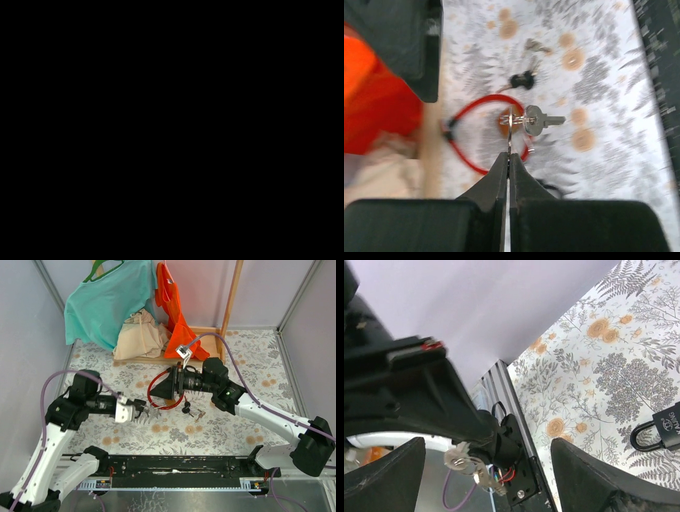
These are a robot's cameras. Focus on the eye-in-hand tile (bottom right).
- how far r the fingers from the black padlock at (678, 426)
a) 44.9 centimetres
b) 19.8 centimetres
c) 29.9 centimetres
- c)
